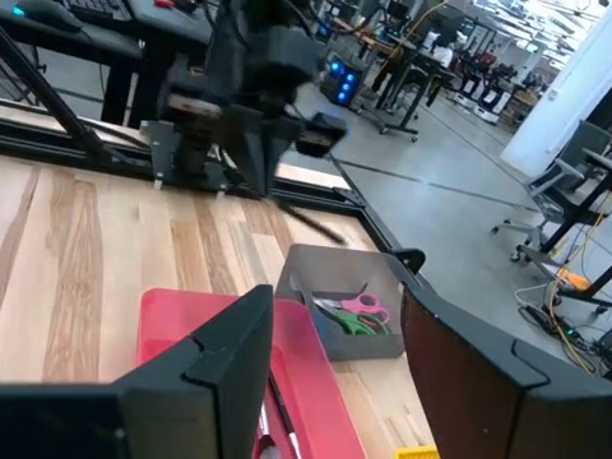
> How far from the camera would you say the grey tray located at x=341, y=296 is?
0.64 metres
> please estimate depth for point x=429, y=161
4.99 metres
> which is deeper point x=160, y=315 or point x=566, y=348
point x=566, y=348
> What's the camera depth reading for point x=480, y=208?
4.34 metres
> Give me the range from the camera to point x=314, y=437.
0.42 metres
> What's the distance from my viewpoint to point x=86, y=167?
0.63 metres
